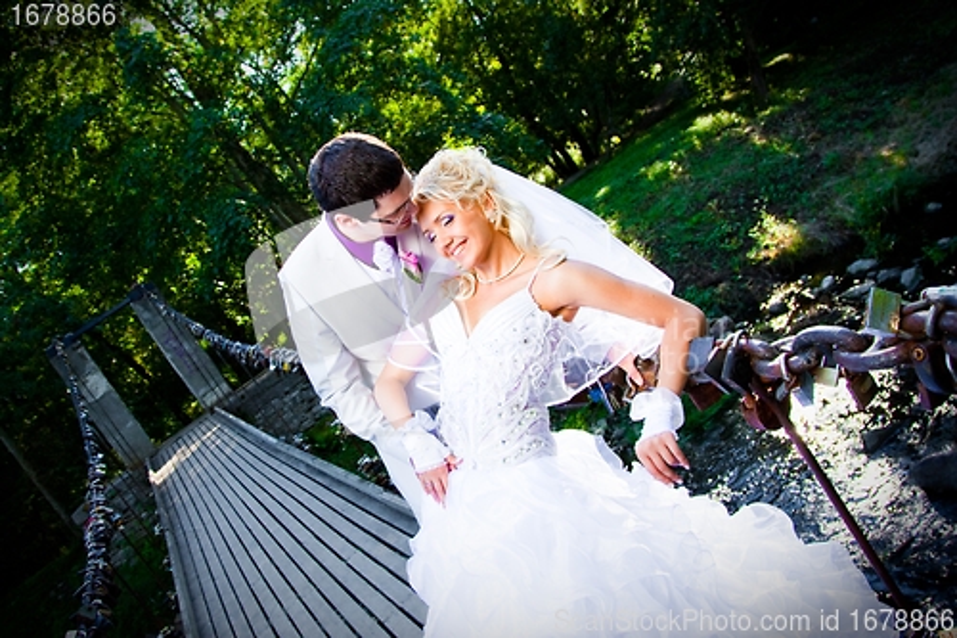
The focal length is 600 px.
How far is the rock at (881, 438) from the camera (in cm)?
403.5
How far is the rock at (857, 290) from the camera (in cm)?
648.2
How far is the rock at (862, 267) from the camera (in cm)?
687.5
